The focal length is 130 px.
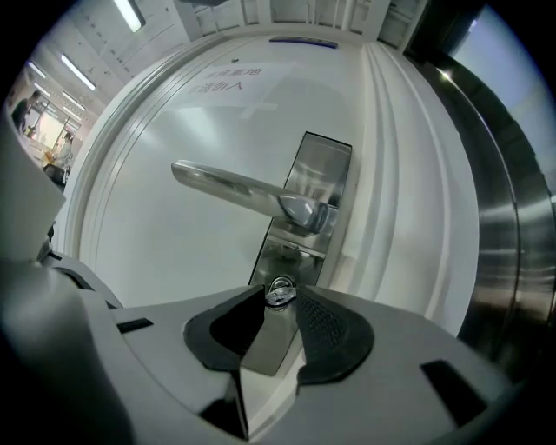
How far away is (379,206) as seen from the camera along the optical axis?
112 millimetres

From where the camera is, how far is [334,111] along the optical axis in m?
0.171

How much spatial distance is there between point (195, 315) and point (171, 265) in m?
0.144

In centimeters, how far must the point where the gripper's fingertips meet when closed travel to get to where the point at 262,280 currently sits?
2.4

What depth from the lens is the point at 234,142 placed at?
0.171 meters

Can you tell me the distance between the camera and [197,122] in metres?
0.187

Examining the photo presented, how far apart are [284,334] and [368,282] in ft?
0.331

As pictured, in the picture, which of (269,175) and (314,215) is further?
(269,175)

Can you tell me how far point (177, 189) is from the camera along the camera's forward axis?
16.4 cm

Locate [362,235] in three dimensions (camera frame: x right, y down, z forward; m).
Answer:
(0.078, 0.012, 0.111)

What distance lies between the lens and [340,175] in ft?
0.477

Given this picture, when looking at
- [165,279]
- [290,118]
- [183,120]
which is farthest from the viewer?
[183,120]

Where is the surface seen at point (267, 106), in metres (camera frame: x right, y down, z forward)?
(-0.021, -0.197, 0.181)

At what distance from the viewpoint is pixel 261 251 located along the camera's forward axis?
0.436 ft

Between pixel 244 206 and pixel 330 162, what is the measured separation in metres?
0.122

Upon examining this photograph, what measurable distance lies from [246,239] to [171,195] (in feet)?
0.457

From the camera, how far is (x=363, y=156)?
147mm

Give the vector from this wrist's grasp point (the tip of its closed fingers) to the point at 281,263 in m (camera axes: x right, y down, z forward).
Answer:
(0.009, -0.011, 0.022)

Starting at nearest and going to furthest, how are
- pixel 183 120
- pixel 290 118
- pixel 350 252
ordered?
1. pixel 350 252
2. pixel 290 118
3. pixel 183 120

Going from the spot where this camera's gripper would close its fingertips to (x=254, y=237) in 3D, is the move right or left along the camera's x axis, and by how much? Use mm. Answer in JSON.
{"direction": "left", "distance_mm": 20}

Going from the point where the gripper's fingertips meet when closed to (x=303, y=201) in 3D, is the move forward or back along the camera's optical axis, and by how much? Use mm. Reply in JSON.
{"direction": "back", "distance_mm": 25}

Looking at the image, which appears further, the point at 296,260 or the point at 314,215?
the point at 296,260

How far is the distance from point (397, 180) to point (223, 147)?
8.98 inches

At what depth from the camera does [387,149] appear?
12.1 centimetres

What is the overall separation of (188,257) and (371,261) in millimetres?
204

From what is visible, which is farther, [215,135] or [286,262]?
[215,135]

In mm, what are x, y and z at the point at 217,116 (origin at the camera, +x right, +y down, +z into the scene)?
(-110, -187, 185)
